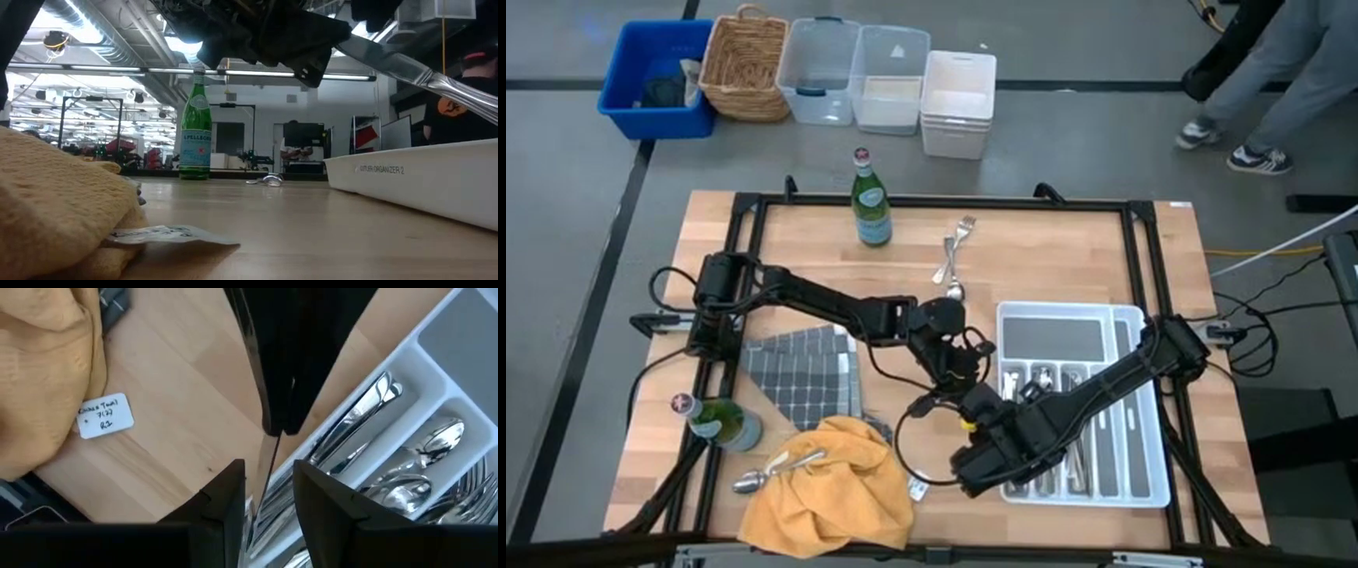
Prompt: Tell me if the paper tag at pixel (103, 415) is nearer to the camera than 10 cm. True or false?
Response: False.

Prompt: Is it the case that the spot at (366, 386) is closer to the camera than the spot at (174, 459)? True or false?
Response: True.

Prompt: depth of the spot at (395, 393)
Give it in cm.
Response: 23.6 cm.

Prompt: For this image, determine the depth of the spot at (447, 445). Give it in cm.
Response: 23.1 cm.

Prompt: Say the depth of the spot at (338, 385). Give it in cm.
Response: 25.5 cm.

